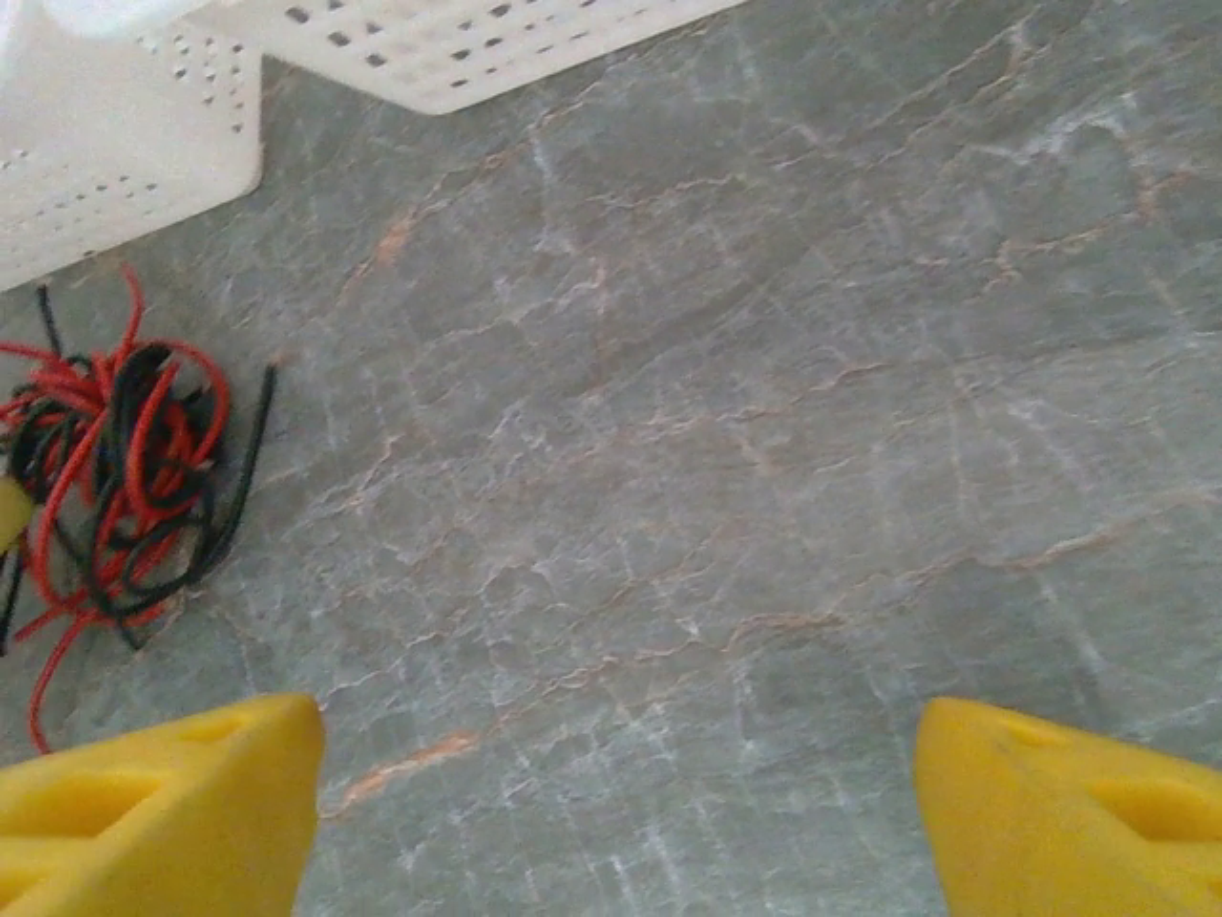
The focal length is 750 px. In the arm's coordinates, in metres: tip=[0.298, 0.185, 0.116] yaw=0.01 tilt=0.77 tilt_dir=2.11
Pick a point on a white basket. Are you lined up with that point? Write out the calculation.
White basket: at (128, 138)
Spot straight below the gripper: (801, 668)
Offset right in the image ≈ -0.186 m
Offset up in the image ≈ 0.158 m
Image right, in the arm's axes = (cos(yaw), sin(yaw)) = (cos(0.01), sin(0.01)) = (1.000, 0.010)
Image up, in the arm's axes = (-sin(yaw), cos(yaw)) = (-0.010, 1.000)
Move = offset right * image right + offset up * image up = -0.186 * (1.000, 0.010) + 0.158 * (-0.010, 1.000) = (-0.188, 0.156) m
New position = tip + move = (0.298, 0.185) + (-0.188, 0.156) = (0.110, 0.341) m
Length of the move = sqrt((-0.188)^2 + 0.156^2) = 0.244 m
Lined up (within 0.02 m)? 0.244 >= 0.02, so no
